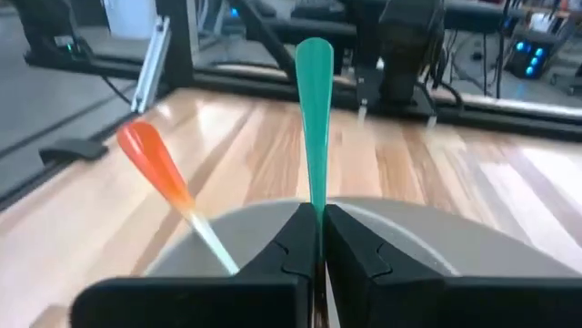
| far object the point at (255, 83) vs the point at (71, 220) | the point at (255, 83) |
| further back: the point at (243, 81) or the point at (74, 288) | the point at (243, 81) |
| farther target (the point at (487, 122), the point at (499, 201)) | the point at (487, 122) |
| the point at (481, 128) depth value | 465 millimeters |
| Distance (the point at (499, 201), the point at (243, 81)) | 406 millimeters |
